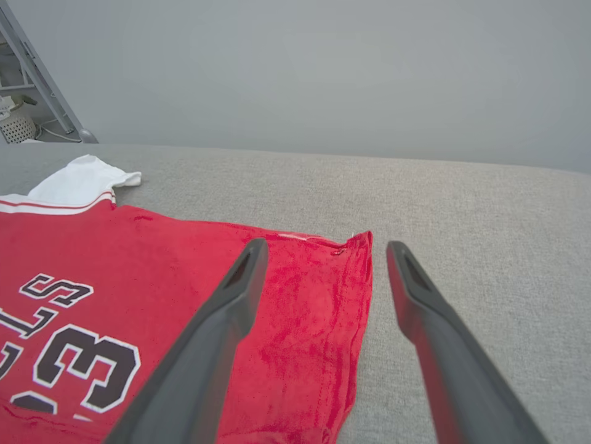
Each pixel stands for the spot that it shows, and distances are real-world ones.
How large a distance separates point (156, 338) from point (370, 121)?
0.482 metres

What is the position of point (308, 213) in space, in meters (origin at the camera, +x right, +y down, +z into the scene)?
(0.013, -0.009, 0.317)

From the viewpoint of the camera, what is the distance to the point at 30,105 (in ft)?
4.760

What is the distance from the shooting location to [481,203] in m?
0.309

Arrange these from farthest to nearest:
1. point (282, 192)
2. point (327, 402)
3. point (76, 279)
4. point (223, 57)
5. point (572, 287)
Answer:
point (223, 57) → point (282, 192) → point (76, 279) → point (572, 287) → point (327, 402)

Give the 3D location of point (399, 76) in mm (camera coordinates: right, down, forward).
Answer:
(169, -235, 479)

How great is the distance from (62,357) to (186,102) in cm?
55.6

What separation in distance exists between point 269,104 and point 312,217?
0.365m

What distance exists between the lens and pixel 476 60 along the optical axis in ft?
1.403

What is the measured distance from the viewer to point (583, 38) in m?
0.366

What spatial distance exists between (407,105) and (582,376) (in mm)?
444

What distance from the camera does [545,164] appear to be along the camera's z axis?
0.499 m

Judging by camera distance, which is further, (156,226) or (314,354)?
(156,226)

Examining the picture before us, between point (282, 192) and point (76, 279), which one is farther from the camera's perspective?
point (282, 192)

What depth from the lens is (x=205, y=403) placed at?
62mm

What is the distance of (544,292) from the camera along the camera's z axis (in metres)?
0.226

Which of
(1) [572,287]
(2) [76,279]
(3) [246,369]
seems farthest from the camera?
(2) [76,279]

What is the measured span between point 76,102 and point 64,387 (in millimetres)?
780

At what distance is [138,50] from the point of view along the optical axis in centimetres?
60.0

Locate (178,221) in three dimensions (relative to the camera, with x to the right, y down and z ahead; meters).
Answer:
(-0.119, 0.000, 0.318)

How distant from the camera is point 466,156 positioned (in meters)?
0.536

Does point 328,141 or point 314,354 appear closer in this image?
point 314,354

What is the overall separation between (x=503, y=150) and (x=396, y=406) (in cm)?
50.3
